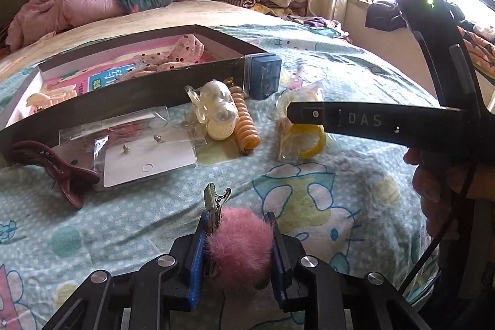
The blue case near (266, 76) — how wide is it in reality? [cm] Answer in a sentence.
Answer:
To grasp the blue case near (266, 76), the gripper must open about 3.7 cm.
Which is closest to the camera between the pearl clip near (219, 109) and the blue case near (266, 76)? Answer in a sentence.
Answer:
Comparing the pearl clip near (219, 109) with the blue case near (266, 76), the nearer to the camera is the pearl clip.
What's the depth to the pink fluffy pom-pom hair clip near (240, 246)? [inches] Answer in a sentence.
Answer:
Relative to the camera, the pink fluffy pom-pom hair clip near (240, 246) sits at a depth of 3.4 in.
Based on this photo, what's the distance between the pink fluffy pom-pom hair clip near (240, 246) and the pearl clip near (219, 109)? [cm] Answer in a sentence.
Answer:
The vector from the pink fluffy pom-pom hair clip near (240, 246) to the pearl clip near (219, 109) has a length of 10.4 cm.
